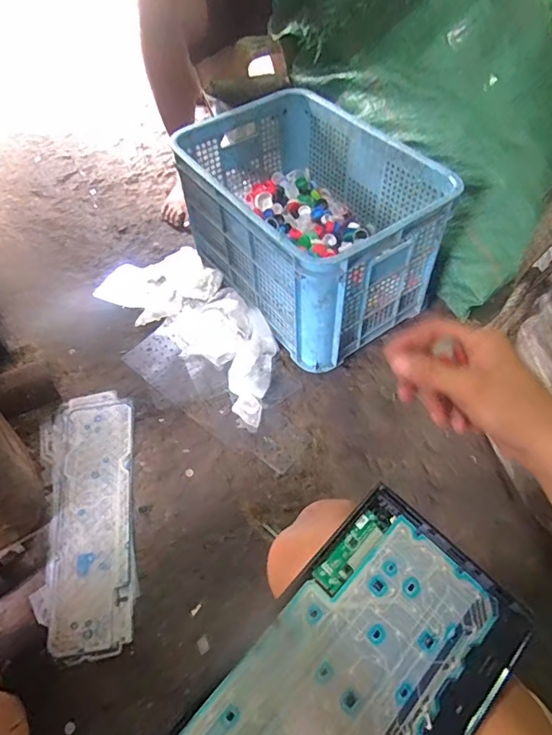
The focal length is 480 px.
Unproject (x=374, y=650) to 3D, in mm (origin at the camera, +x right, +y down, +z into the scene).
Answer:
(67, 192, 324)

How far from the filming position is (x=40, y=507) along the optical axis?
81.9 centimetres

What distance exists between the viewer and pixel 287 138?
1115 millimetres

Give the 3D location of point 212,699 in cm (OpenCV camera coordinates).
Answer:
(-4.1, 21.8, 31.4)

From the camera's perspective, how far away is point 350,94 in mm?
1014

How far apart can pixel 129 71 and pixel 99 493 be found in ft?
4.962

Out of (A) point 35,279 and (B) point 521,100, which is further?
(A) point 35,279

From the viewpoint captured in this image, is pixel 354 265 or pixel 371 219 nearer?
pixel 354 265

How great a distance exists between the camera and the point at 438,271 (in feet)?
3.382

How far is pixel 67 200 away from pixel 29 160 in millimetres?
234

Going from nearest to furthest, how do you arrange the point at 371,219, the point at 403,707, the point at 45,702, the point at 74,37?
the point at 403,707
the point at 45,702
the point at 371,219
the point at 74,37

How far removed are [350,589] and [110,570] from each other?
0.569m

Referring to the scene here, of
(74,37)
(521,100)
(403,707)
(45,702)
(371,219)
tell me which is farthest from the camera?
(74,37)

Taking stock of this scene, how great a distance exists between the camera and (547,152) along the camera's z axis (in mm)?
921

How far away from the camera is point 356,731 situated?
11.97 inches

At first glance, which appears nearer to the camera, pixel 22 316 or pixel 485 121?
pixel 485 121

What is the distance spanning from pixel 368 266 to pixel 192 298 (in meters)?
0.447

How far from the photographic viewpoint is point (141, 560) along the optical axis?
793mm

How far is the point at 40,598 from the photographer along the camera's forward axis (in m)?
0.758

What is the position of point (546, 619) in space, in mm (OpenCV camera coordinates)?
(400, 373, 709)

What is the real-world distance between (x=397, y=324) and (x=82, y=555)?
2.451 ft

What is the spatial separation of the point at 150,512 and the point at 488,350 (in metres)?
0.668

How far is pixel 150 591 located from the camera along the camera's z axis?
770mm
